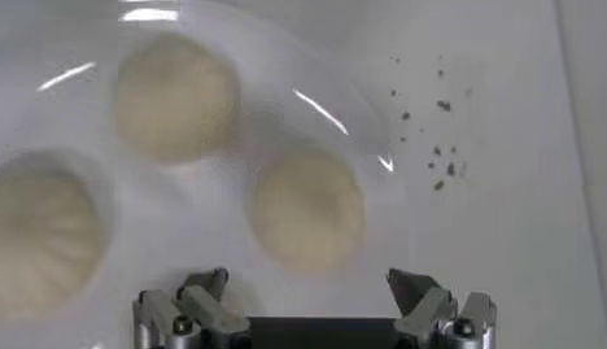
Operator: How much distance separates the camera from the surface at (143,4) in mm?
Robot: ~280 mm
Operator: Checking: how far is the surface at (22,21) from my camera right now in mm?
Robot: ~280 mm
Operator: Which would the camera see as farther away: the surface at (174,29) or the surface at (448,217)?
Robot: the surface at (448,217)
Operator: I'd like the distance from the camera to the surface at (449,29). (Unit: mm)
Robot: ~393 mm
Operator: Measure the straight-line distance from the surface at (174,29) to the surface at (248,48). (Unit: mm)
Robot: ~52 mm
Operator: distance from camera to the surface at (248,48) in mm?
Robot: ~307 mm
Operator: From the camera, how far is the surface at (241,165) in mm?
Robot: ~307 mm
